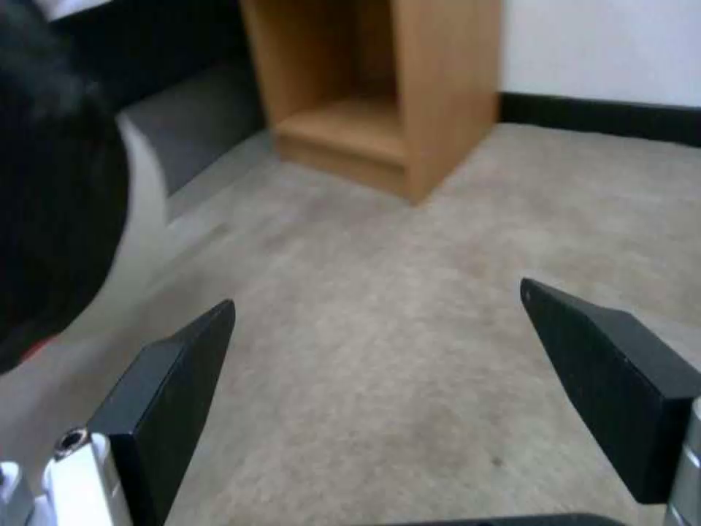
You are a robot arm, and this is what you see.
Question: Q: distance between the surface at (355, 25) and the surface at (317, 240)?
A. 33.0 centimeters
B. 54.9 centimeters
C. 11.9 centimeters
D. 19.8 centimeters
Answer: B.

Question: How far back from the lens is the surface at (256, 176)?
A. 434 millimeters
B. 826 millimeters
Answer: B.

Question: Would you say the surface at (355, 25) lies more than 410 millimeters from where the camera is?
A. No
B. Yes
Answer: B.

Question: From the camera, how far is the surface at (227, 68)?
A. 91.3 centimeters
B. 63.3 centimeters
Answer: A.

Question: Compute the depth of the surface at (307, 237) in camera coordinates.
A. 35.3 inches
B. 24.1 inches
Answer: B.

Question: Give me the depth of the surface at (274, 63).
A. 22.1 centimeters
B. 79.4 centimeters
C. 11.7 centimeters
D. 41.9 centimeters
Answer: B.

